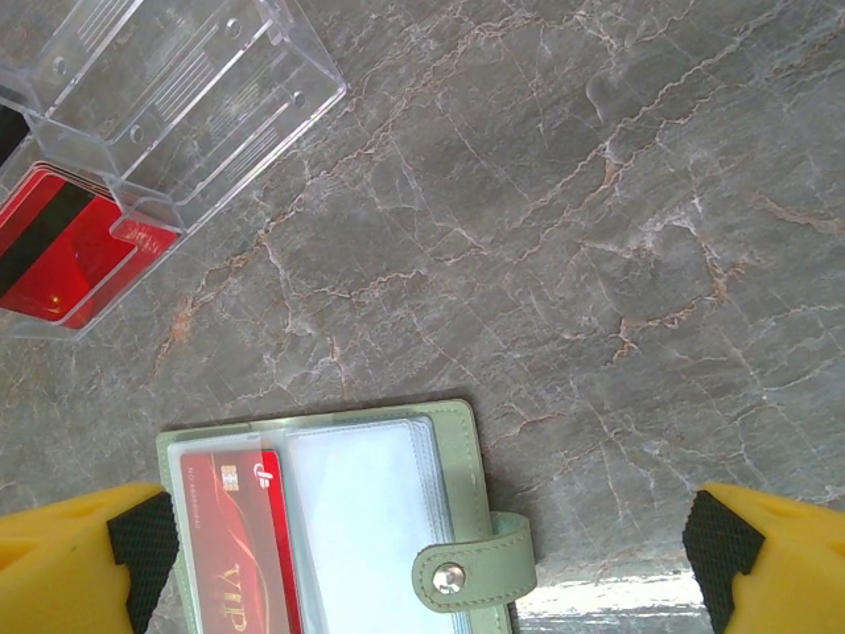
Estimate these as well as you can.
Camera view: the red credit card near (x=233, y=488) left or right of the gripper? Left
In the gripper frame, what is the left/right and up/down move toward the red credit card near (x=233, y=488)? 8.4 cm to the left, then 9.2 cm down
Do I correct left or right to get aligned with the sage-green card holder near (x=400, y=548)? Left
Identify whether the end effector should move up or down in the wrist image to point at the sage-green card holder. Down
